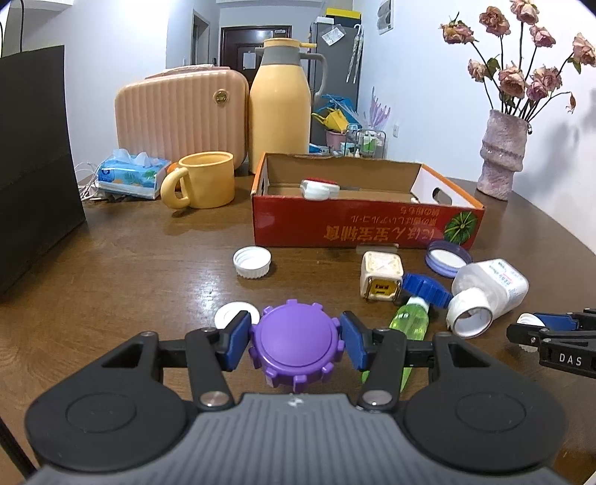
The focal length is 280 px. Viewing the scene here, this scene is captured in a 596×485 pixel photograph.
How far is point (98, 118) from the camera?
7.216ft

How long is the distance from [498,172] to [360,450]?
31.61 inches

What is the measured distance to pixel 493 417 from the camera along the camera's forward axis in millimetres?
43

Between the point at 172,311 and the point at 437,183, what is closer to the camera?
the point at 172,311

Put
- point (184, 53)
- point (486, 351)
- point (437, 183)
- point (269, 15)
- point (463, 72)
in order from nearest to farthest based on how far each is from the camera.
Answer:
point (486, 351), point (437, 183), point (463, 72), point (184, 53), point (269, 15)

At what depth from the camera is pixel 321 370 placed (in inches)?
4.68

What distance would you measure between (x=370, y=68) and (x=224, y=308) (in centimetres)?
279.8

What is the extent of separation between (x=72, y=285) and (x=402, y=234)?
43.2 centimetres

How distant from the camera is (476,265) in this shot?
10.24 inches

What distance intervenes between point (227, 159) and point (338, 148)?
238.0 centimetres

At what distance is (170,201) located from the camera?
0.402 meters

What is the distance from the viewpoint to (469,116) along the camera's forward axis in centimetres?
99.0

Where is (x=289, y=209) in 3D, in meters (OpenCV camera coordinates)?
(-0.009, -0.046, 0.321)

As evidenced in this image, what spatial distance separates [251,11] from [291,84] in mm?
4516

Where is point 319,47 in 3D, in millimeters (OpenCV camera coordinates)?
(245, -2174, 2440)

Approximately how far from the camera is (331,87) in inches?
106.00

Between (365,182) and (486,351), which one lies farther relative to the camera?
(365,182)

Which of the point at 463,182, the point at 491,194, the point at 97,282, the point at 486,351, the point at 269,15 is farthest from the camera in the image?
the point at 269,15

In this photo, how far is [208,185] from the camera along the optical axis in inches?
16.75

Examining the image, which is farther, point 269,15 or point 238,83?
point 269,15

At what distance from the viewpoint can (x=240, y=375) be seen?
19.6cm

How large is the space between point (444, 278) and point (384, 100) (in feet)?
7.083

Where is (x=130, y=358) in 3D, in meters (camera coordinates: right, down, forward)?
(-0.058, 0.038, 0.080)
